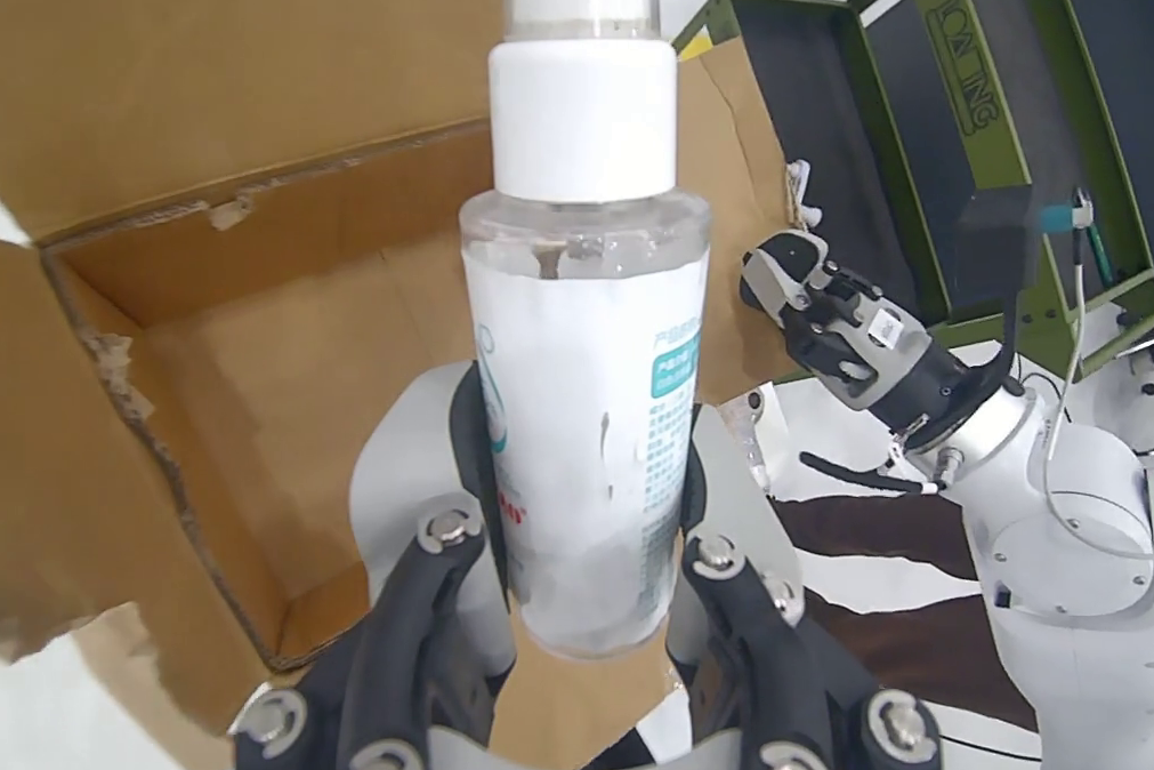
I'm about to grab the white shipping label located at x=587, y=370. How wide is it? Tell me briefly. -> Around 3.6 cm across.
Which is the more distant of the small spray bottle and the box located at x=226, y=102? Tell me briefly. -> The box is more distant.
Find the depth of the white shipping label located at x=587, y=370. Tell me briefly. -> The depth is 8.7 cm.
